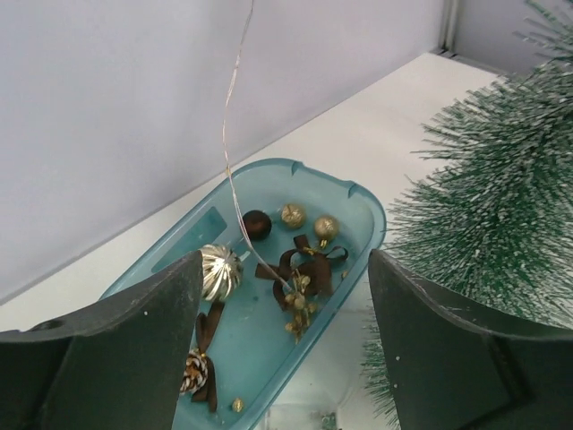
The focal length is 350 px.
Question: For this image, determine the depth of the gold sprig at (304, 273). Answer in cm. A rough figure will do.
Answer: approx. 47 cm

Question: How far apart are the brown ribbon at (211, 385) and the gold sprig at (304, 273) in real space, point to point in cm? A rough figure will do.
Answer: approx. 18 cm

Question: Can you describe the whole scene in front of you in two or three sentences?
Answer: A teal plastic tub on a pale surface holds brown and gold decorations, including small balls, ribbons and a gold sprig. To the right is a bushy green artificial branch or tree, and a plain light grey wall is behind the tub. My two dark gripper fingers reach in from the bottom of the view, and a thin pale strand hangs down into the tub.

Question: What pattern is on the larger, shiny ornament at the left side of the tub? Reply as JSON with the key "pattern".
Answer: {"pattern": "ridged stripes"}

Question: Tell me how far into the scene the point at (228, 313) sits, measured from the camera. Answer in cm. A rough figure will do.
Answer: approx. 47 cm

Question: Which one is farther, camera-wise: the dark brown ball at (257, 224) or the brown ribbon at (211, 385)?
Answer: the dark brown ball

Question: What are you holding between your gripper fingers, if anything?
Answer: I'm not holding anything between my fingers, which are open.

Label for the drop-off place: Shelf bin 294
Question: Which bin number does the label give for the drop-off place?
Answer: The label gives bin number 294.

